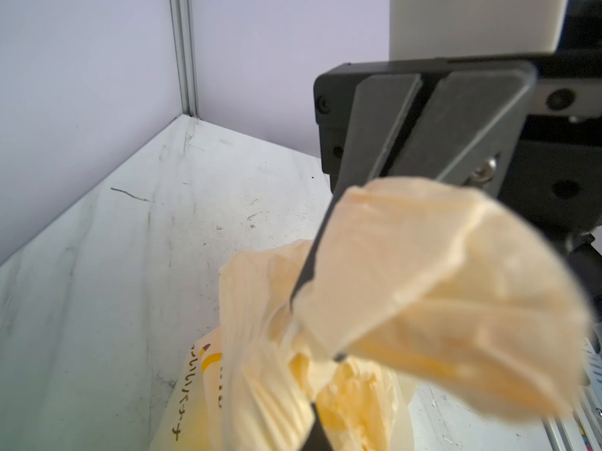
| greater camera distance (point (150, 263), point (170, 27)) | Point (170, 27) |
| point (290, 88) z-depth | 0.580 metres |
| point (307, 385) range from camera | 0.069 metres |
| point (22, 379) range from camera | 0.239 metres |
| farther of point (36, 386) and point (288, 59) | Point (288, 59) |
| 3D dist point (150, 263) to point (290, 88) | 0.457 metres |
